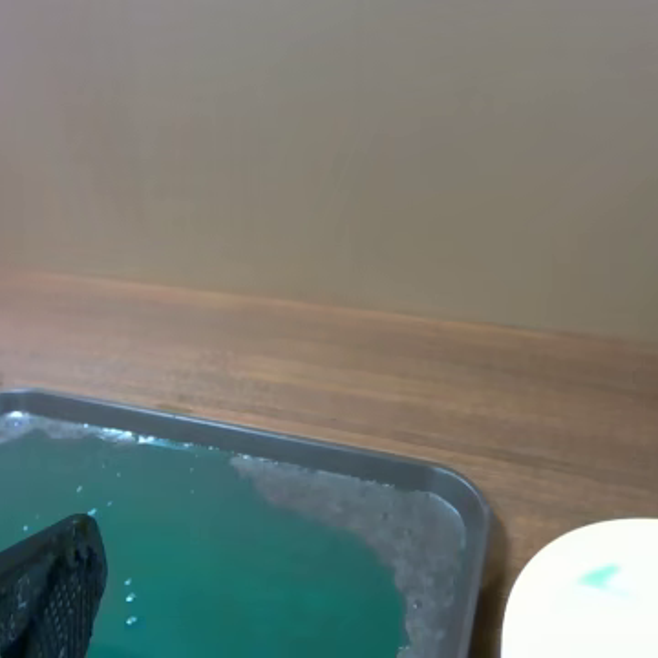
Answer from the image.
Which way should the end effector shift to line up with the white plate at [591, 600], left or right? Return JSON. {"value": "right"}
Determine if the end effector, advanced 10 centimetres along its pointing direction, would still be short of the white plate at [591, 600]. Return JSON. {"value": true}
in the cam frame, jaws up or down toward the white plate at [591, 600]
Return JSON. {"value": "down"}
